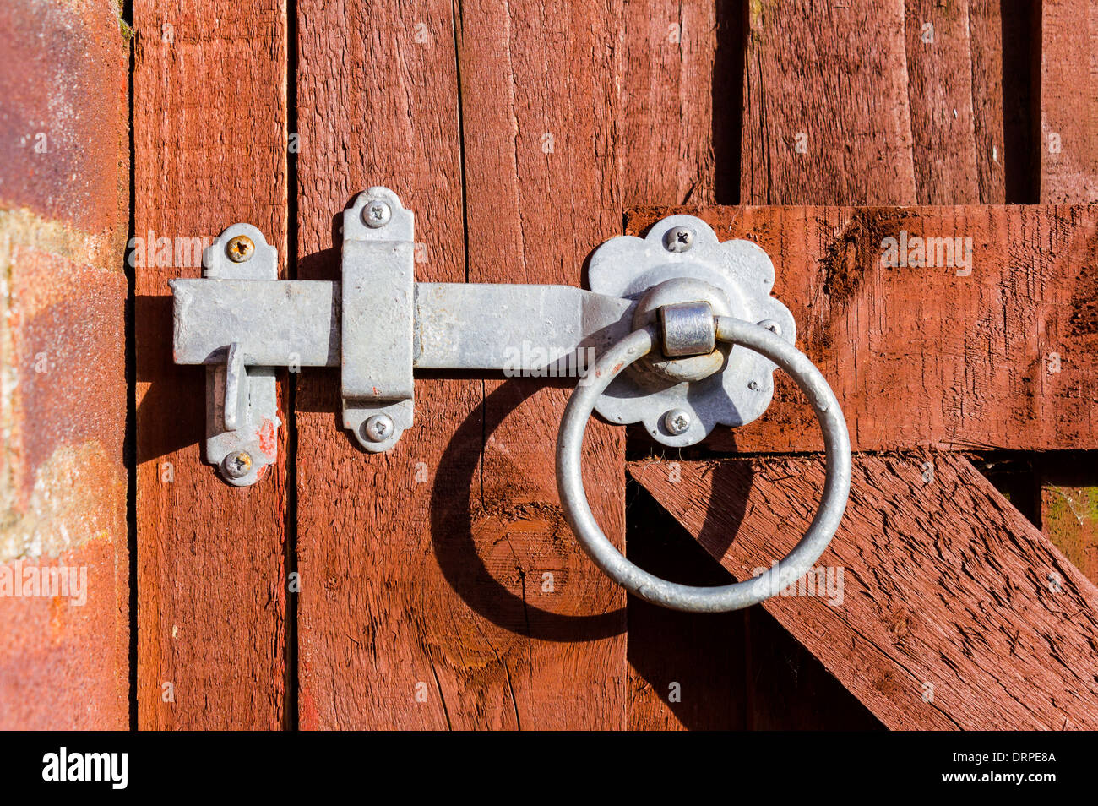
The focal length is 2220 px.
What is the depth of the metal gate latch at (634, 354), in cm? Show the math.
Endpoints: (174, 281), (852, 478)
Actual size ≈ 20.2 cm
Apparent size = √((852 − 174)² + (478 − 281)²) = 706 px
Depth = focal length × actual size / apparent size = 2220 × 20.2 / 706 = 63.5 cm
